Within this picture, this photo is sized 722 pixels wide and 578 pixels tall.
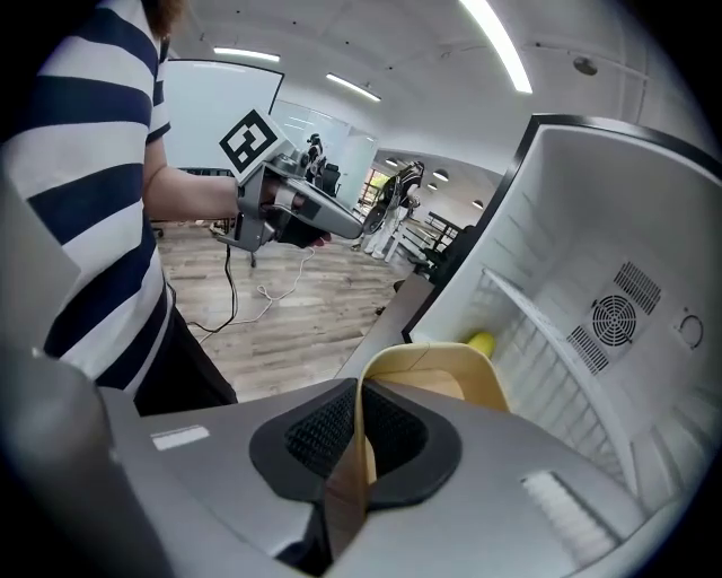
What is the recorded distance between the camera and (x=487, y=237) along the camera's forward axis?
206 millimetres

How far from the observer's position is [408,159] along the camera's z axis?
151.20 inches

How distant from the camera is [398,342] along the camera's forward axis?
375 mm

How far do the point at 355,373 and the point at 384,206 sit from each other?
2.390 m

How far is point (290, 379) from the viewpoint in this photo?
0.894 meters

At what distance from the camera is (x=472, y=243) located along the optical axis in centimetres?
22.7

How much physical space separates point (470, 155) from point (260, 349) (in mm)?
4145

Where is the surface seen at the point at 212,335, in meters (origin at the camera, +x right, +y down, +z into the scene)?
(-0.943, 0.288, 0.868)

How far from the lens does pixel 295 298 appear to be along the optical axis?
1.424 meters

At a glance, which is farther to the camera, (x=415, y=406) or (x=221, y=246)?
(x=221, y=246)

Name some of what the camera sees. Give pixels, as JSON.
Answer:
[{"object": "thin wall", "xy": [359, 435]}]

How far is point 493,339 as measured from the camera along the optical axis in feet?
1.058

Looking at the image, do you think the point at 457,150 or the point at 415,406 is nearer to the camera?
the point at 415,406

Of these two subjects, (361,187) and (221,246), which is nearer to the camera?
(221,246)

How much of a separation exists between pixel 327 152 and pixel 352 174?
3.138 feet

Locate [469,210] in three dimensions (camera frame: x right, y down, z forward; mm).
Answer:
(2452, -1800, 3217)

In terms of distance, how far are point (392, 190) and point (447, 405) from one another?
2509 mm

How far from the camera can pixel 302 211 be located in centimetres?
16.1
